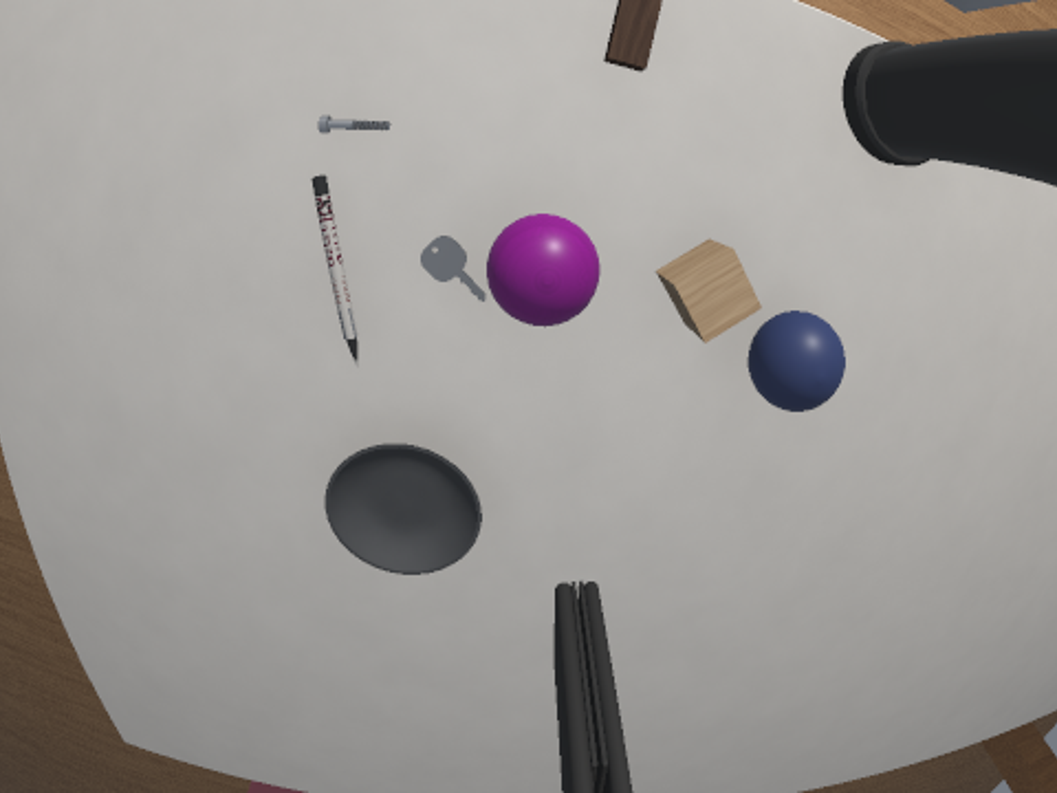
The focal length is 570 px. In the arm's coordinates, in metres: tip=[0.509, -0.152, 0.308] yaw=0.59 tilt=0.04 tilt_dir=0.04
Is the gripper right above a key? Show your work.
Key: at (448, 263)
Going straight down, the gripper lands at: (526, 321)
Offset right in the image ≈ -0.046 m
Offset up in the image ≈ 0.026 m
Image right, in the arm's axes = (cos(yaw), sin(yaw)) = (cos(0.59), sin(0.59)) = (0.831, 0.556)
Image up, in the arm's axes = (-sin(yaw), cos(yaw)) = (-0.556, 0.831)
Move = offset right × image right + offset up × image up = -0.046 × (0.831, 0.556) + 0.026 × (-0.556, 0.831) = (-0.053, -0.004) m
Goal = tip + move = (0.509, -0.152) + (-0.053, -0.004) = (0.456, -0.156) m
Length of the move = √((-0.053)² + (-0.004)²) = 0.053 m
Lined up (within 0.02 m)? 0.053 ≥ 0.02, so no
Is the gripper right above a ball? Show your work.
Ball: at (542, 269)
Going straight down, the gripper lands at: (526, 321)
Offset right in the image ≈ 0.008 m
Offset up in the image ≈ 0.032 m
Image right, in the arm's axes = (cos(yaw), sin(yaw)) = (cos(0.59), sin(0.59)) = (0.831, 0.556)
Image up, in the arm's axes = (-sin(yaw), cos(yaw)) = (-0.556, 0.831)
Move = offset right × image right + offset up × image up = 0.008 × (0.831, 0.556) + 0.032 × (-0.556, 0.831) = (-0.011, 0.031) m
Goal = tip + move = (0.509, -0.152) + (-0.011, 0.031) = (0.498, -0.121) m
Length of the move = √((-0.011)² + 0.031²) = 0.033 m
Lined up (within 0.02 m)? 0.033 ≥ 0.02, so no
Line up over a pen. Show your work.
Pen: at (335, 263)
Going straight down, the gripper lands at: (526, 321)
Offset right in the image ≈ -0.116 m
Offset up in the image ≈ 0.031 m
Image right, in the arm's axes = (cos(yaw), sin(yaw)) = (cos(0.59), sin(0.59)) = (0.831, 0.556)
Image up, in the arm's axes = (-sin(yaw), cos(yaw)) = (-0.556, 0.831)
Move = offset right × image right + offset up × image up = -0.116 × (0.831, 0.556) + 0.031 × (-0.556, 0.831) = (-0.114, -0.039) m
Goal = tip + move = (0.509, -0.152) + (-0.114, -0.039) = (0.395, -0.191) m
Length of the move = √((-0.114)² + (-0.039)²) = 0.120 m
Lined up before moving (within 0.02 m)? 0.120 ≥ 0.02, so no
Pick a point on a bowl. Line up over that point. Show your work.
Bowl: at (404, 509)
Going straight down, the gripper lands at: (526, 321)
Offset right in the image ≈ -0.091 m
Offset up in the image ≈ -0.153 m
Image right, in the arm's axes = (cos(yaw), sin(yaw)) = (cos(0.59), sin(0.59)) = (0.831, 0.556)
Image up, in the arm's axes = (-sin(yaw), cos(yaw)) = (-0.556, 0.831)
Move = offset right × image right + offset up × image up = -0.091 × (0.831, 0.556) + (-0.153) × (-0.556, 0.831) = (0.009, -0.178) m
Goal = tip + move = (0.509, -0.152) + (0.009, -0.178) = (0.518, -0.330) m
Length of the move = √(0.009² + (-0.178)²) = 0.178 m
Lined up before moving (within 0.02 m)? 0.178 ≥ 0.02, so no
